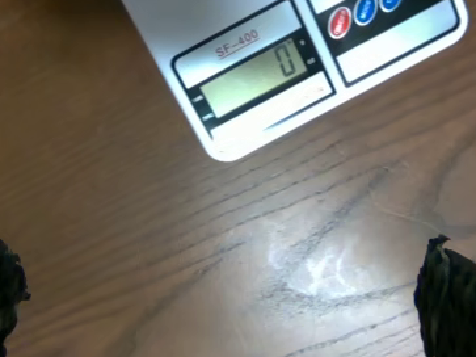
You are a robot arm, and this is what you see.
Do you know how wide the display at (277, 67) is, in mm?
18 millimetres.

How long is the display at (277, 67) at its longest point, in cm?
5.1 centimetres.

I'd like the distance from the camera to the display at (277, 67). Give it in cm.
21.3 centimetres.

